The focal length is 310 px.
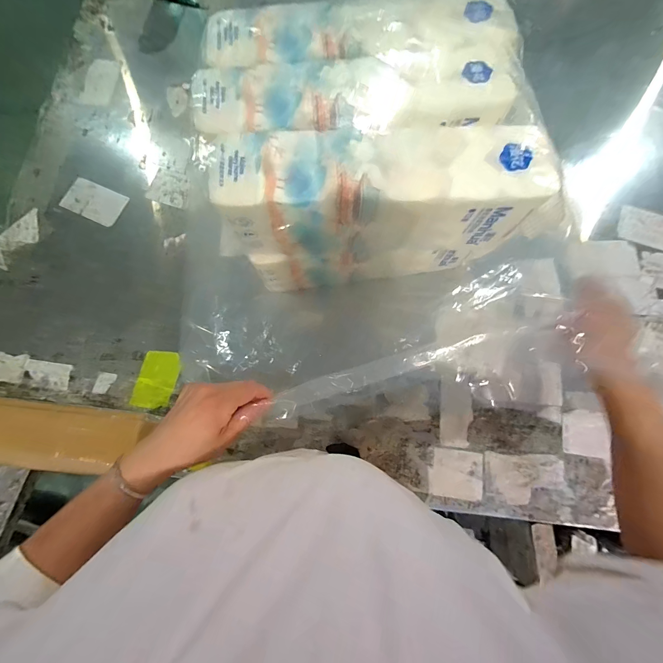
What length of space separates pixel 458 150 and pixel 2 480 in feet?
4.081

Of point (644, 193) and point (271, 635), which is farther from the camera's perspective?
point (644, 193)

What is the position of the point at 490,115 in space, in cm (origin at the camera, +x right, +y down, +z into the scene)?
(19.0, -25.8, 36.8)

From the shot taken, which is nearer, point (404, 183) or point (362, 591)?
point (362, 591)

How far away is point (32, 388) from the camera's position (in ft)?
1.810

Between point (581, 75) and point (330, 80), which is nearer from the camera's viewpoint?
point (330, 80)

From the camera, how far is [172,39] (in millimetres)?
734

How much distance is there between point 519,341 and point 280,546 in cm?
51.9

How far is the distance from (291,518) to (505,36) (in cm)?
56.1

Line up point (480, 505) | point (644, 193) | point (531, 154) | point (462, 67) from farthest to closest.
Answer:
point (644, 193)
point (480, 505)
point (462, 67)
point (531, 154)

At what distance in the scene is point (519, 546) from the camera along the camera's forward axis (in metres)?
0.541

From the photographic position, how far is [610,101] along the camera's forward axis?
26.01 inches

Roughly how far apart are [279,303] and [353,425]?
10.30 inches

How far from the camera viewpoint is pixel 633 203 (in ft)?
2.035

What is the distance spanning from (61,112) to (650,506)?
1160 millimetres

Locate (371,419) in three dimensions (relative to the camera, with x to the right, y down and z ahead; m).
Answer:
(0.068, 0.152, 0.532)

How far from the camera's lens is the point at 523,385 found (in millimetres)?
535

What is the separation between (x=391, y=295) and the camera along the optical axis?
62.9cm

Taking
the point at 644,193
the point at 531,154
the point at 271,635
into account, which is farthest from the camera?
the point at 644,193

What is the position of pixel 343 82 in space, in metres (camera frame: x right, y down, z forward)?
(0.014, -0.294, 0.364)

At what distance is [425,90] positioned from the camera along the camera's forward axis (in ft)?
1.202

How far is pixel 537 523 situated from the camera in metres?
0.492

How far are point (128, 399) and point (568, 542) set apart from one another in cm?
76.4
